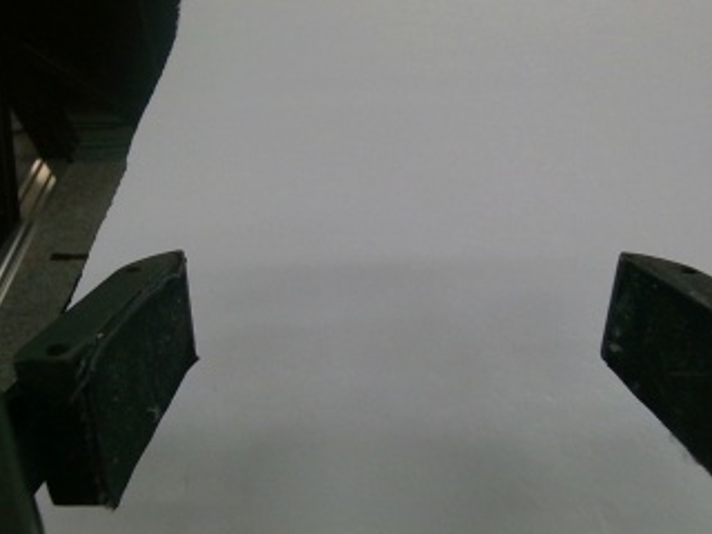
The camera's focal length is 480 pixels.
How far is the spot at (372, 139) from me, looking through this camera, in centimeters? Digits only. 22.7
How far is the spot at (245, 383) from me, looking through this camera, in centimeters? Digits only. 15.0
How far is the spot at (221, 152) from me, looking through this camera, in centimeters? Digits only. 22.5
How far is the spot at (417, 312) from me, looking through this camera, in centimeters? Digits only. 16.5
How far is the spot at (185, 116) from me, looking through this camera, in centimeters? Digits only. 24.4
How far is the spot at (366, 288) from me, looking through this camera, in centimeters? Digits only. 17.2
